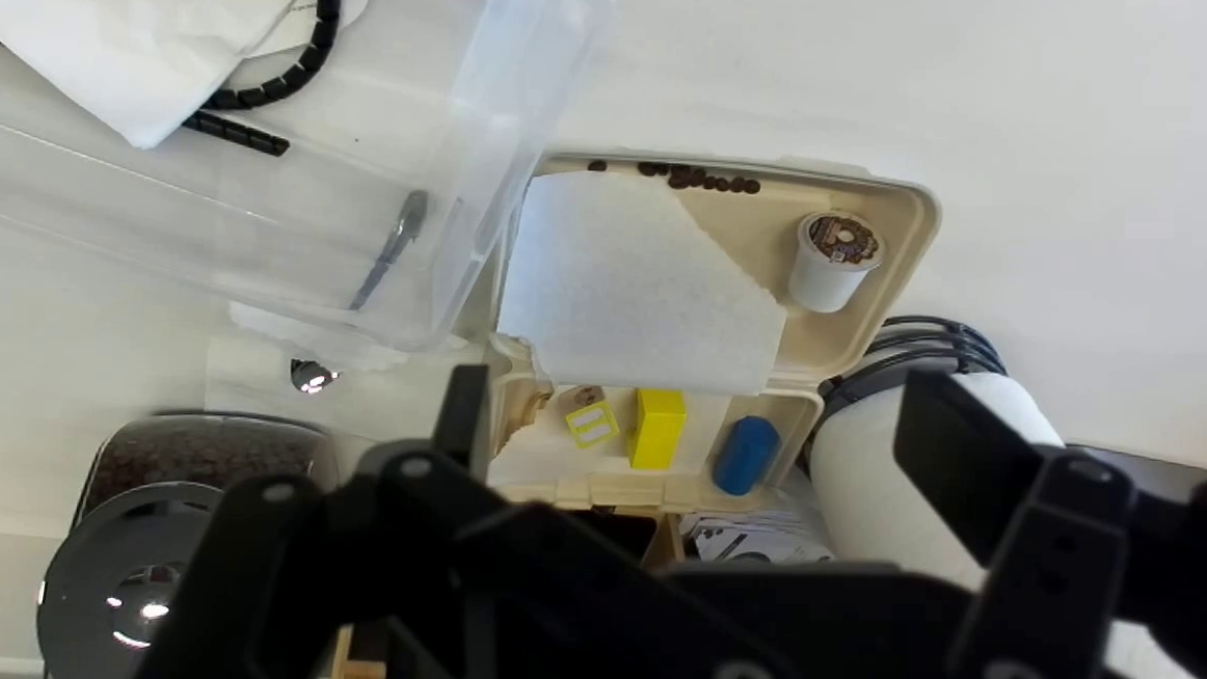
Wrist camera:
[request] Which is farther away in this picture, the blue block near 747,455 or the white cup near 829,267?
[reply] Looks like the blue block.
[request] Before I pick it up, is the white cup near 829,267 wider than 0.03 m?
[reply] Yes
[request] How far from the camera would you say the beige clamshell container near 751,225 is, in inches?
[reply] Maybe 18.2 in.
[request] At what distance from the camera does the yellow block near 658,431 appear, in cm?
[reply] 52.4 cm or so.
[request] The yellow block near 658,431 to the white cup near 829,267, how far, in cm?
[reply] Straight line: 16.3 cm.
